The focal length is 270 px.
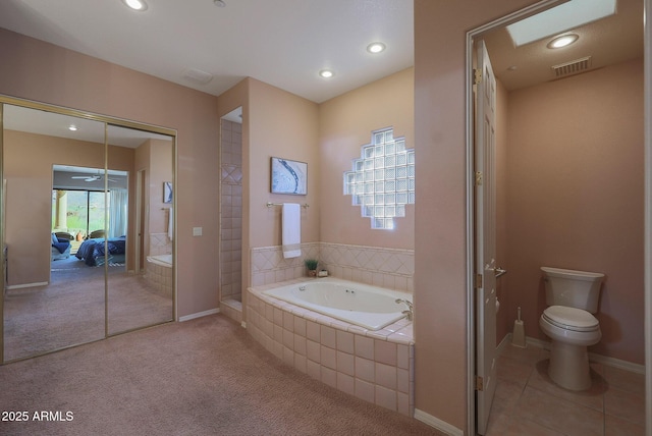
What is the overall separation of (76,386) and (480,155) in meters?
3.09

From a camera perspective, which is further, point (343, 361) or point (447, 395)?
point (343, 361)

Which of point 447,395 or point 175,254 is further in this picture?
point 175,254

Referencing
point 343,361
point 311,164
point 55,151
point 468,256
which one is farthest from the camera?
point 311,164

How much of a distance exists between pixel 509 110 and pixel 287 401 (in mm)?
3310

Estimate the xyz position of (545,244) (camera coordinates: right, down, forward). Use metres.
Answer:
(2.10, 0.26, 2.62)

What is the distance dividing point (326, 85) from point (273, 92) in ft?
2.02

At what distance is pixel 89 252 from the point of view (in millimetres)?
2678

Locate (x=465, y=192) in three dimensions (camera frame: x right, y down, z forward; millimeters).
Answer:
(756, -141, 1489)

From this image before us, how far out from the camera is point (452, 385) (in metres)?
1.53

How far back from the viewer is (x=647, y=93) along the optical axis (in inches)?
39.0

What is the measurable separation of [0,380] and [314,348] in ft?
7.60

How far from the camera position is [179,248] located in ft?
10.4

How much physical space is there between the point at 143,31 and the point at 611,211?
4.15m

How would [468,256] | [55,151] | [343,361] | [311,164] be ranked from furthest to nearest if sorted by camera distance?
[311,164] → [55,151] → [343,361] → [468,256]

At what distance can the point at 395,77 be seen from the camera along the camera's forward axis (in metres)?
2.85

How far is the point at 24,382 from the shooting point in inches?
78.5

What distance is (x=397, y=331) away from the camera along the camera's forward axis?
6.01 feet

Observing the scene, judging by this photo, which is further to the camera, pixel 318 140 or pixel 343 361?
pixel 318 140

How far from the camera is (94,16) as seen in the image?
2.06 metres

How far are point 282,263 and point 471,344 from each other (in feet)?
7.15

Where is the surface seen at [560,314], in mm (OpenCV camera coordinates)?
(1841, 755, 2146)

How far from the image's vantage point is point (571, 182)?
248 centimetres
